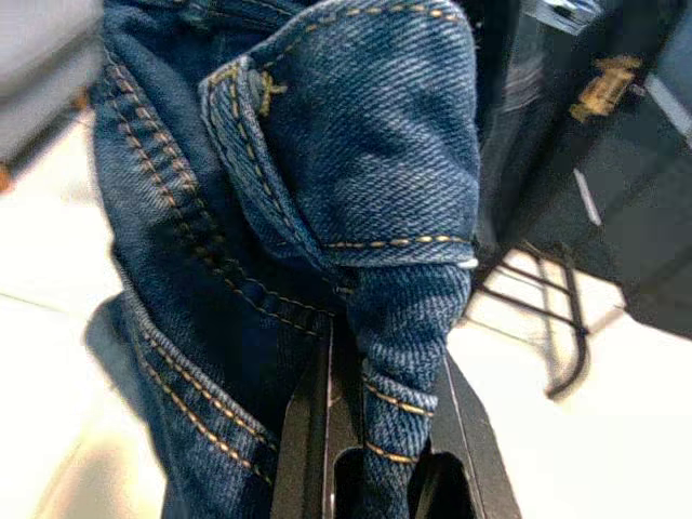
Looking at this photo, what's the depth of the spot at (x=281, y=378)? [inches] Answer: 3.8 in.
How far does the camera sit from the spot at (x=54, y=60)? [inches] Answer: 33.8 in.
is the camera less than 4 in away from the spot at (x=440, y=71)
Return a boolean. Answer: True
Distance of the spot at (x=84, y=403) from the lens? [inches] Answer: 29.4 in.
Measure the spot at (x=464, y=502) to the spot at (x=281, y=378), straight line. [inches] Answer: 1.8 in.
